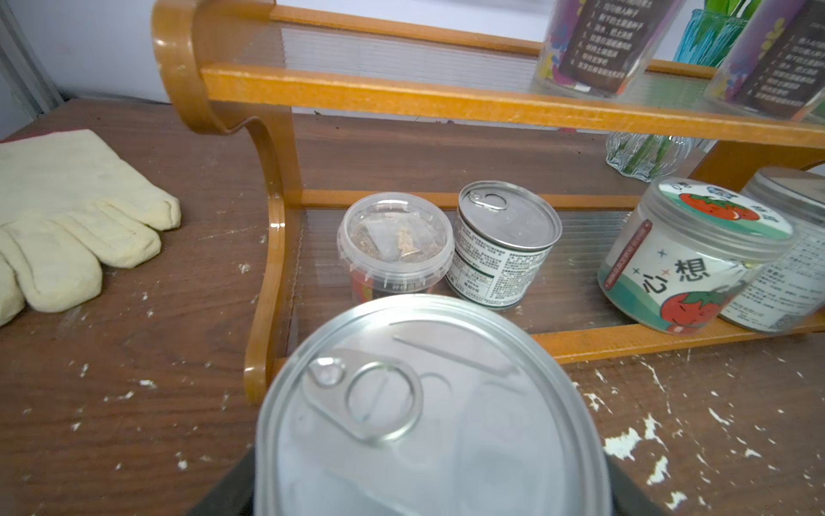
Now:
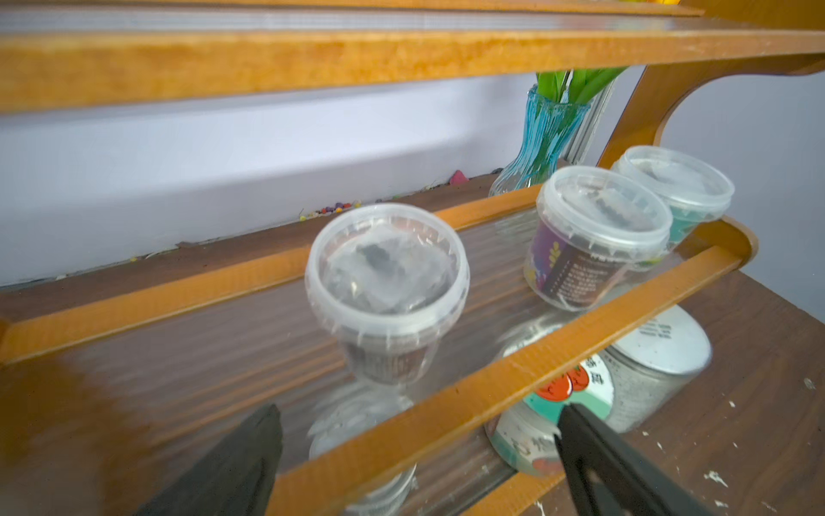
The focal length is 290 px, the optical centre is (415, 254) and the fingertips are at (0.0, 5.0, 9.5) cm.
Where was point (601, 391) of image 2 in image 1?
[776, 225]
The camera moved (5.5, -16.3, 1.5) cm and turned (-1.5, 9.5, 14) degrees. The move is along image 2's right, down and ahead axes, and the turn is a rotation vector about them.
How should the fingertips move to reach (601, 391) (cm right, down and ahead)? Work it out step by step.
Same point in image 1: (776, 225)
Lens distortion: small
With the camera's turn undone = (776, 225) rotated by (1.5, -9.5, -14) degrees = (661, 155)
Disparity in y = 155 - 391 = -236 px
Pixels from centre = 155 - 254 = -99 px
Depth = (focal length * move down - pixels from centre * move ahead) / disparity = (290 * (-16.3) - (-99) * 1.5) / (-236) = (-4727 - (-148.5)) / (-236) = -4578.5 / (-236) = 19.4 cm
Right of the camera: about 12.4 cm
Down from the camera: about 8.6 cm
From the fingertips = (right, down, depth) - fingertips = (12.4, 8.6, 19.4) - (0.0, 5.0, 9.5) = (12.4, 3.6, 9.9) cm
If I closed now, would that point be between the fingertips? no
